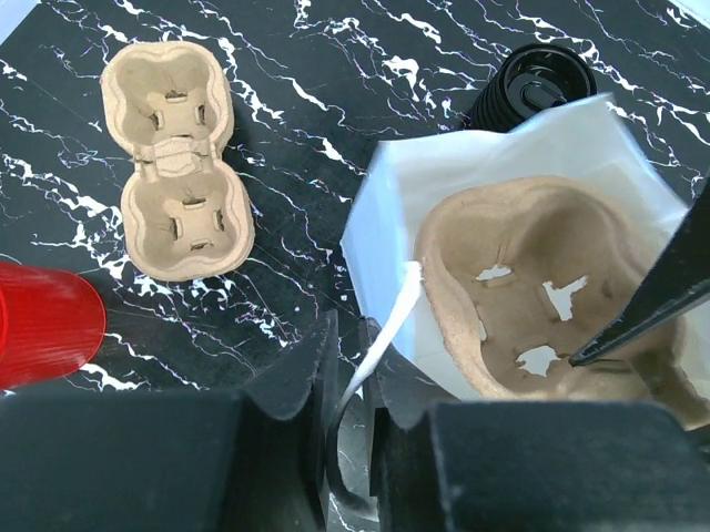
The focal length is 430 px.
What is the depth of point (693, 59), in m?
0.50
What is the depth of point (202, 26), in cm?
46.4
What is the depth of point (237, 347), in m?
0.43
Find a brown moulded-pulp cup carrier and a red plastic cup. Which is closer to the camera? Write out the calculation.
Brown moulded-pulp cup carrier: at (189, 224), depth ≈ 41.7 cm
Red plastic cup: at (52, 313), depth ≈ 34.7 cm
Compare the depths: 34.7 < 41.7
Closer: red plastic cup
